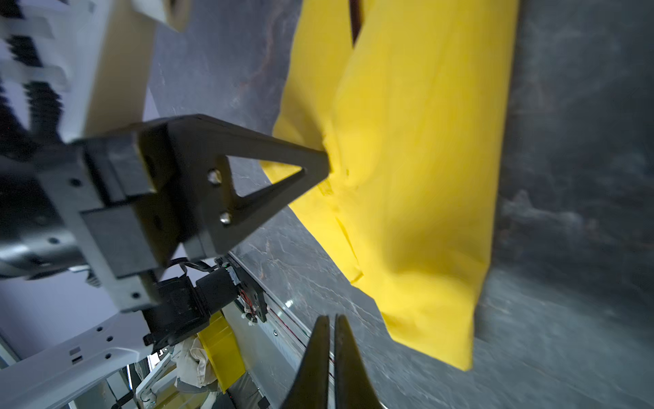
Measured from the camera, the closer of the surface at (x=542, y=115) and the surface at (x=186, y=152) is the surface at (x=542, y=115).
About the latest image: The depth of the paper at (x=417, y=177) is 0.09 metres.
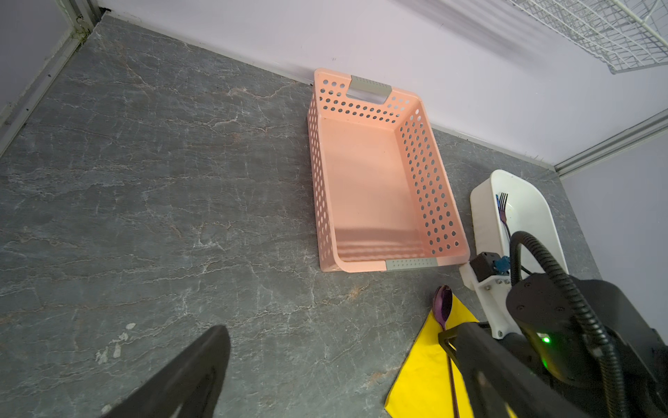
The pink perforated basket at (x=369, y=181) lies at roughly 0.42 metres from the camera.
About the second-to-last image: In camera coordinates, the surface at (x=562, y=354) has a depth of 0.09 metres.
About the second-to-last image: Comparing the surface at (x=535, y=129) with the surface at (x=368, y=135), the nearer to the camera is the surface at (x=535, y=129).
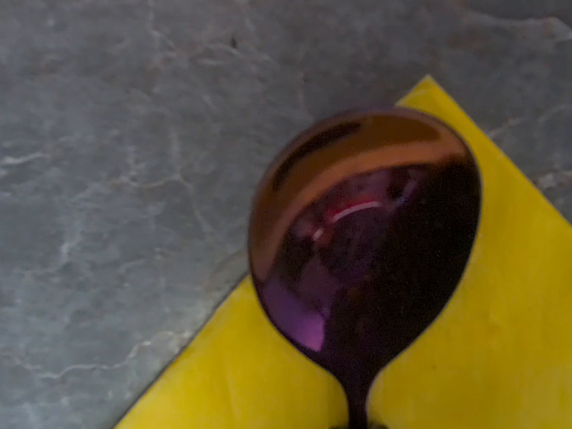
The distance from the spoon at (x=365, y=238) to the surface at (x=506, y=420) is 0.05 metres.
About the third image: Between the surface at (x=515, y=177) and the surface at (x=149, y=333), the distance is 0.08 metres.
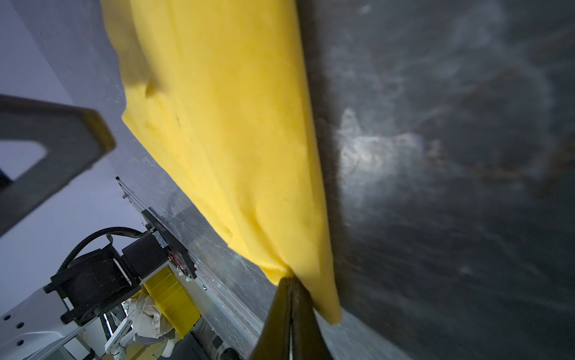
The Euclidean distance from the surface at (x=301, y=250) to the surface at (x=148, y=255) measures 0.39 metres.
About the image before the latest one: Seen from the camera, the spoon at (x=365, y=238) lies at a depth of 0.08 metres.
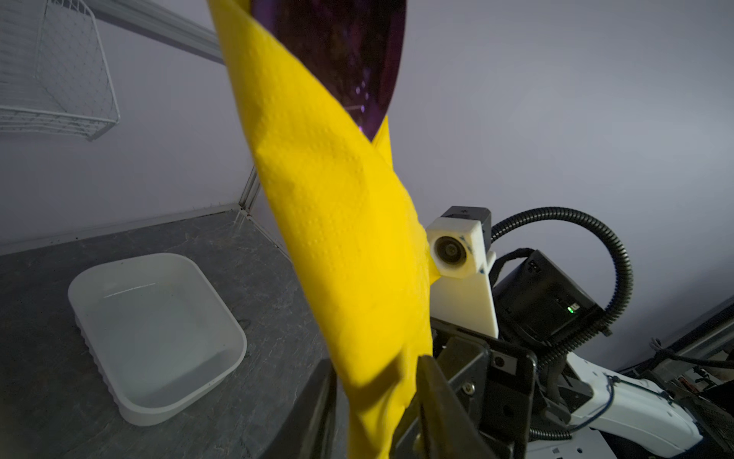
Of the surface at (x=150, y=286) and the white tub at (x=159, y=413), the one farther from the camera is the surface at (x=150, y=286).
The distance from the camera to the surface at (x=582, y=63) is 0.49 metres.
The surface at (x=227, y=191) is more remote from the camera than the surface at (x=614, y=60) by 0.28 metres.
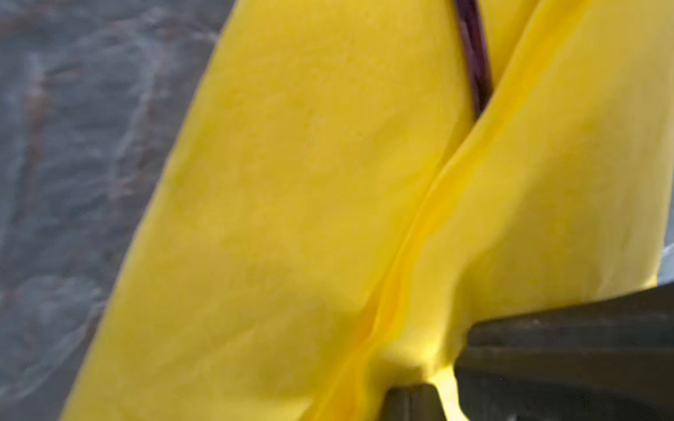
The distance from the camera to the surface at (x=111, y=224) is 0.07 metres.
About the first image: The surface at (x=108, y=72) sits 0.09 metres from the camera.
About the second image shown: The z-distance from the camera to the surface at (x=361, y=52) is 0.44 metres.
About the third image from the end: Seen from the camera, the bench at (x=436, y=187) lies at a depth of 0.04 metres.
